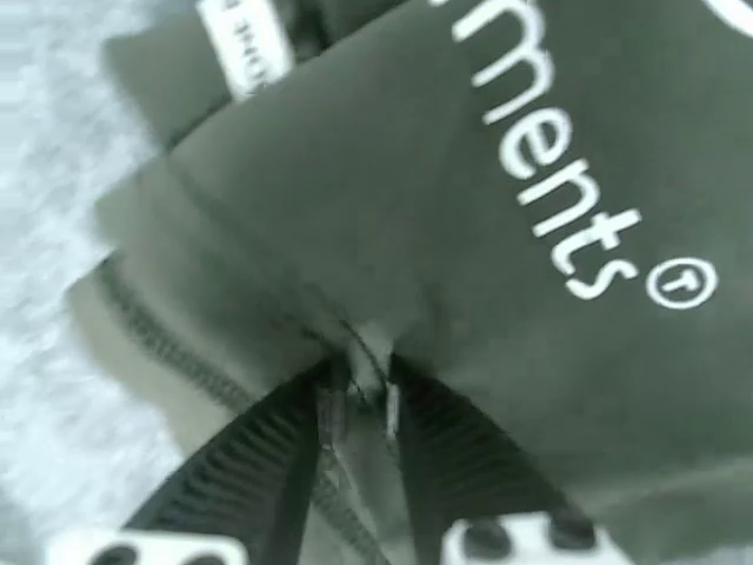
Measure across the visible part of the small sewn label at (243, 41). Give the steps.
Actual size ≈ 1.3 cm
Endpoints: (215, 52), (282, 26)
Size in the image = √((282 − 215)² + (52 − 26)²) = 72 px
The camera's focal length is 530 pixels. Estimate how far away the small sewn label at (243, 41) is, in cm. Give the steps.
Depth = focal length × actual size ÷ size in the image = 530 × 1.3 ÷ 72 = 9.6 cm
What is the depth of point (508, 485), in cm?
8.8
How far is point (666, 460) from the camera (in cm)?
12.1
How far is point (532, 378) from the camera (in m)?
0.118
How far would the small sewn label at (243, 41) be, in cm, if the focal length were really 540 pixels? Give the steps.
Depth = focal length × actual size ÷ size in the image = 540 × 1.3 ÷ 72 = 9.8 cm
